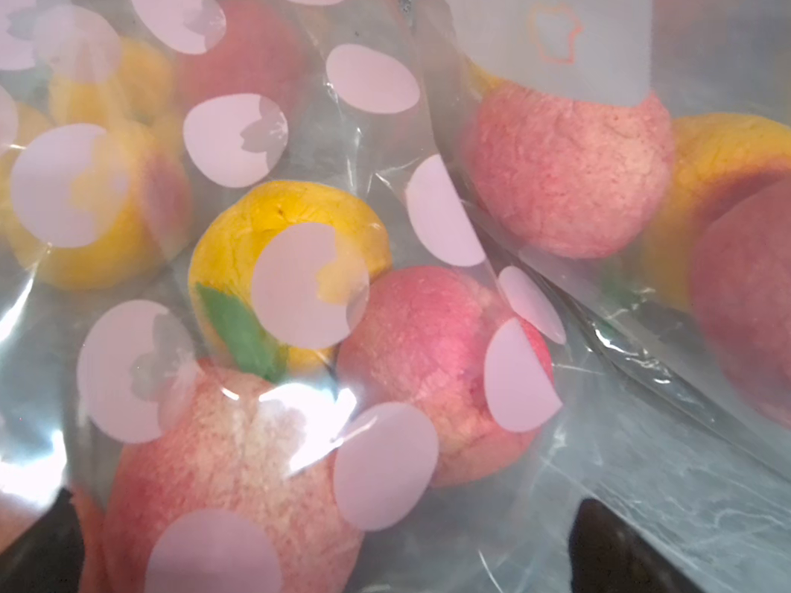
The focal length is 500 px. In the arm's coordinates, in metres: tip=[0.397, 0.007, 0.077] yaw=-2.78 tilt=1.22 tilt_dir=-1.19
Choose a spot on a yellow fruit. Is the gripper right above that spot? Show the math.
Yellow fruit: at (283, 204)
Spot straight below the gripper: (332, 535)
Error right in the picture ≈ -0.010 m
Error up in the picture ≈ 0.057 m
Picture right, in the arm's axes = (cos(yaw), sin(yaw)) = (cos(-2.78), sin(-2.78)) = (-0.935, -0.354)
Picture up, in the arm's axes = (-sin(yaw), cos(yaw)) = (0.354, -0.935)
Move = error right * picture right + error up * picture up = -0.010 * (-0.935, -0.354) + 0.057 * (0.354, -0.935) = (0.030, -0.050) m
New position = tip + move = (0.397, 0.007) + (0.030, -0.050) = (0.427, -0.043) m
Distance to move = sqrt(0.030^2 + (-0.050)^2) = 0.058 m
Lined up (within 0.02 m)? 0.058 >= 0.02, so no
